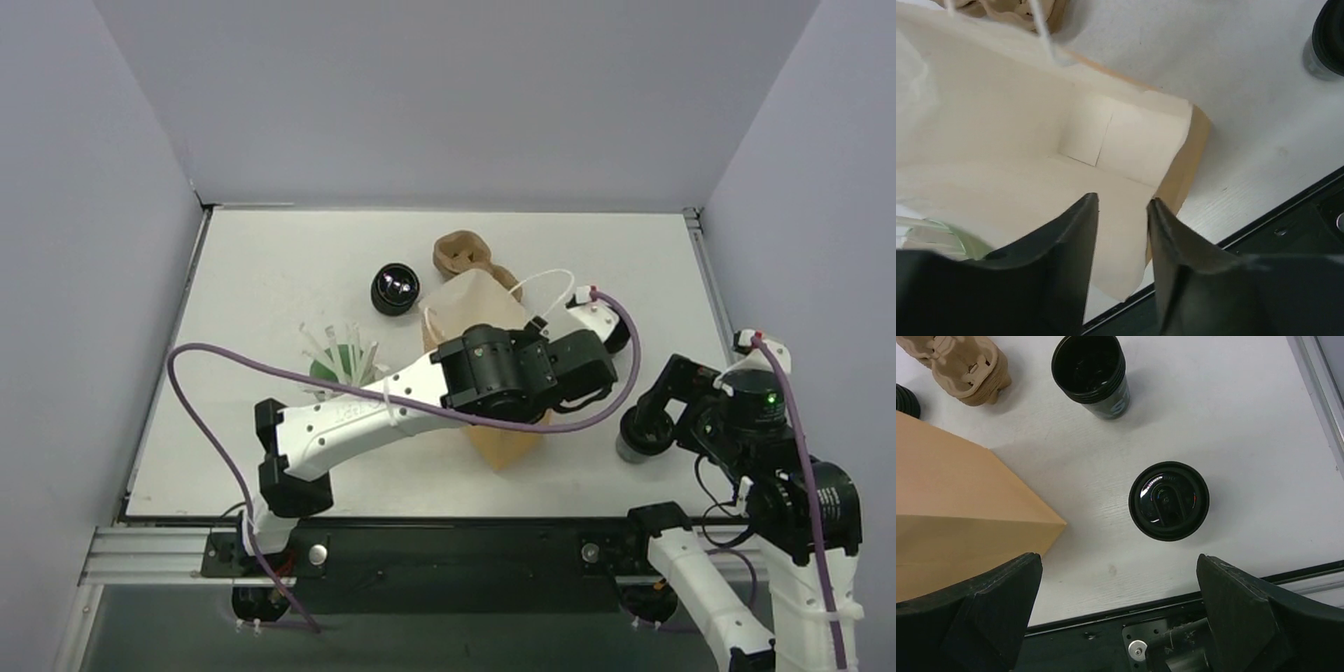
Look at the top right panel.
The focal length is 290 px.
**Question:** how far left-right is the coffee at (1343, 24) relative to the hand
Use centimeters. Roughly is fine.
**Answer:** 19 cm to the right to line up with the coffee at (1343, 24).

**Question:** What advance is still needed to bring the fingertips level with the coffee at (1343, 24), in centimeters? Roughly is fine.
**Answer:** About 18 cm.

